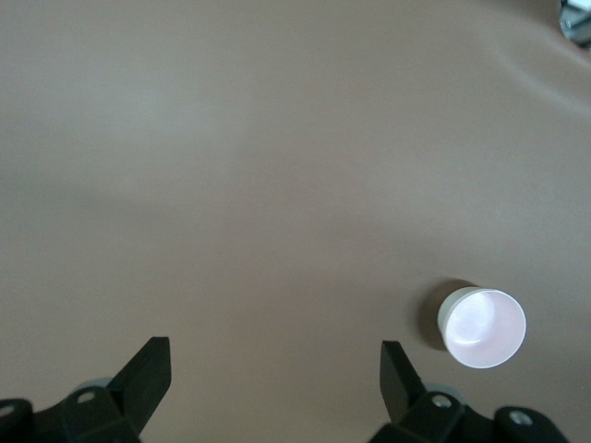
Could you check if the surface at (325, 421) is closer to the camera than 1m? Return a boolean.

True

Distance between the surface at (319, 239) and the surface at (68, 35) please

0.44m.

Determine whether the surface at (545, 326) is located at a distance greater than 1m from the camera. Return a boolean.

False

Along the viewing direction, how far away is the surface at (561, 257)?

0.55m.

